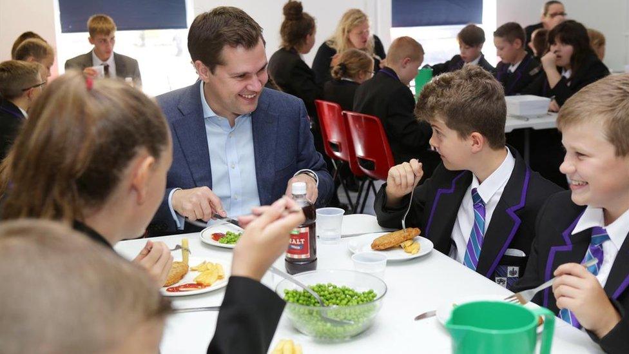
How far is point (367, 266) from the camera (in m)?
1.690
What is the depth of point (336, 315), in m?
1.377
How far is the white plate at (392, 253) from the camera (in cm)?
193.8
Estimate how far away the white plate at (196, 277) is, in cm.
177.8
